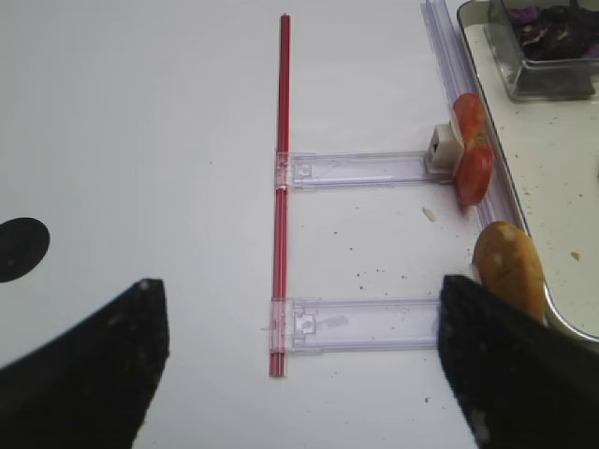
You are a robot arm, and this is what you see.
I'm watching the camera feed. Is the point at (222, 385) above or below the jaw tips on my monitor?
Below
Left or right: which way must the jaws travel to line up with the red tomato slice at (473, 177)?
Right
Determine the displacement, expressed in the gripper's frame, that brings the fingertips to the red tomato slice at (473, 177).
Right: 5.1 in / down: 1.5 in / forward: 8.8 in
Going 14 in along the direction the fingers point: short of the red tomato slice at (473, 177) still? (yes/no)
No
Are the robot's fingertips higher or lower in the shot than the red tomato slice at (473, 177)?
Lower
